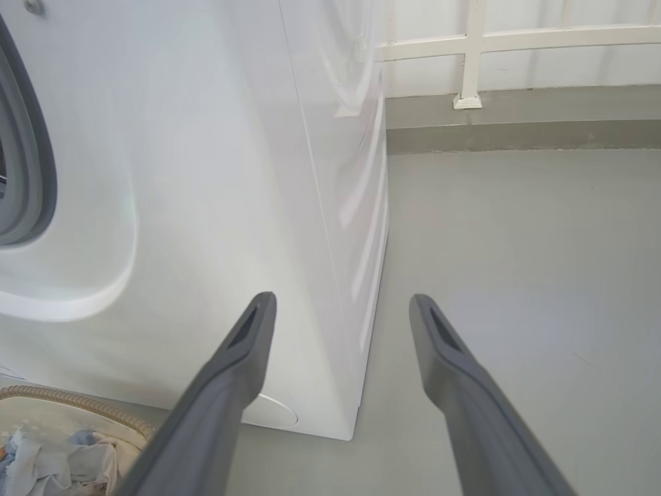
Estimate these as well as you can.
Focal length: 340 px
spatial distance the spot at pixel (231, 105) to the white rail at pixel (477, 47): 81.8 centimeters
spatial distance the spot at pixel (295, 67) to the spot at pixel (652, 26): 92.8 centimeters
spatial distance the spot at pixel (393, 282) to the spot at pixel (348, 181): 31.1 centimeters
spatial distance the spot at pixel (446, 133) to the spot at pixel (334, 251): 68.3 centimeters
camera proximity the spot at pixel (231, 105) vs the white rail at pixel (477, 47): The spot at pixel (231, 105)
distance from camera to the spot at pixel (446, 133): 79.9 centimeters
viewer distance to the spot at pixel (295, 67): 15.1 centimeters
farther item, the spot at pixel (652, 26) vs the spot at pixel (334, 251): The spot at pixel (652, 26)
